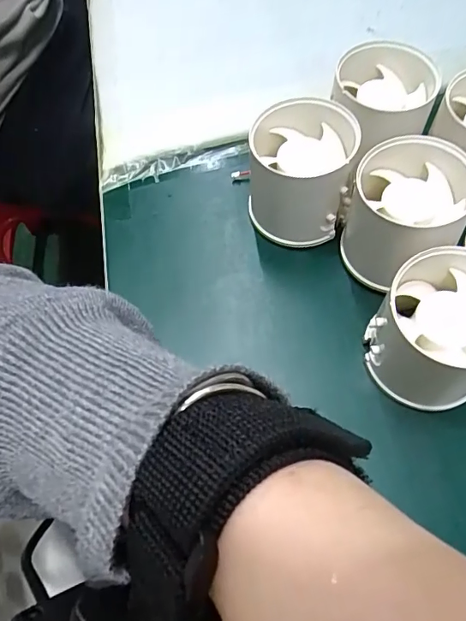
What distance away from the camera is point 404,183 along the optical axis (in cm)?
22.3

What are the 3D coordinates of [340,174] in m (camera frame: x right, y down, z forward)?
(0.048, -0.062, 0.220)

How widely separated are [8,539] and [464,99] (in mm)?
363

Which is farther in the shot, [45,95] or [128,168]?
[45,95]

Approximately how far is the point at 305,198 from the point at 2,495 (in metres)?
0.173

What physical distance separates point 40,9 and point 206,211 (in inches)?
18.85

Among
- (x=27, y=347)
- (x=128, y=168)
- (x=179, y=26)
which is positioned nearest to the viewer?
(x=27, y=347)

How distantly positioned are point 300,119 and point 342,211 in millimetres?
50

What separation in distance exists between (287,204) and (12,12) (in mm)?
470

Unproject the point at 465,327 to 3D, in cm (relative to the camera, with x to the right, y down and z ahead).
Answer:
(9.3, 0.7, 19.4)

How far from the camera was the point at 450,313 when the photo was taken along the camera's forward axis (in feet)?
0.647

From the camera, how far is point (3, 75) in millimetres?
547

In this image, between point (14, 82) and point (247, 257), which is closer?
point (247, 257)

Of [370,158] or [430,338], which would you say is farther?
[370,158]

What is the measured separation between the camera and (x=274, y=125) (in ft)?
0.797

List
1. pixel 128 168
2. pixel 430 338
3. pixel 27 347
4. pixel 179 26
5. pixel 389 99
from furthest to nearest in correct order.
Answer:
pixel 179 26 → pixel 128 168 → pixel 389 99 → pixel 430 338 → pixel 27 347

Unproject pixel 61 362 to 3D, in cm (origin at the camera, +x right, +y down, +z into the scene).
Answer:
(-5.4, 1.6, 15.2)

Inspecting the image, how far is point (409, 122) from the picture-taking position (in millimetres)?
234

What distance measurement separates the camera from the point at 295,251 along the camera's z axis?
10.32 inches

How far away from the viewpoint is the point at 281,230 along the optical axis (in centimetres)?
24.7

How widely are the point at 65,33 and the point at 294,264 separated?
480mm

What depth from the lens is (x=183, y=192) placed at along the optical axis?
0.919 feet

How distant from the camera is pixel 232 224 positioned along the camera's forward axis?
0.269 meters
